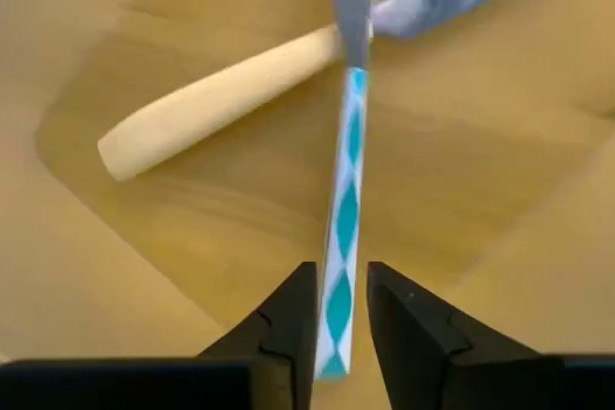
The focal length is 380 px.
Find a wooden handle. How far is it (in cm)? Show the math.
Location: (216, 98)
Opposite edges: (103, 161), (336, 35)
Size in the image = √((336 − 103)² + (161 − 35)²) = 265 px
Actual size ≈ 9.6 cm
Depth = focal length × actual size ÷ size in the image = 380 × 9.6 ÷ 265 = 13.8 cm
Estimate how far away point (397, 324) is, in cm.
7.8
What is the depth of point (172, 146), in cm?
13.7
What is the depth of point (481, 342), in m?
0.061
